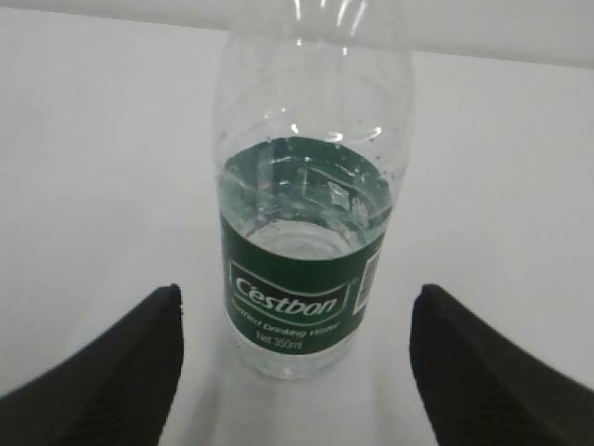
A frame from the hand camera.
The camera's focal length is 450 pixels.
<question>How far back from the lens is the point at [426, 124] (mm)?</question>
<answer>around 334 millimetres</answer>
<question>What distance is the point at [35, 225] from the camera at (mm)?</question>
<answer>around 241 millimetres</answer>
<question>How far back from the lens is the point at [2, 131] (mm)?</question>
<answer>around 299 millimetres</answer>
<question>distance from camera to the point at [427, 153] (mm)?</question>
<answer>around 308 millimetres</answer>
<question>The point at [268, 321] or the point at [49, 16], which one's closer?</question>
<answer>the point at [268, 321]</answer>
<question>Where along the depth axis is the point at [329, 72], counting from the camera (mm)?</question>
<answer>around 382 millimetres</answer>
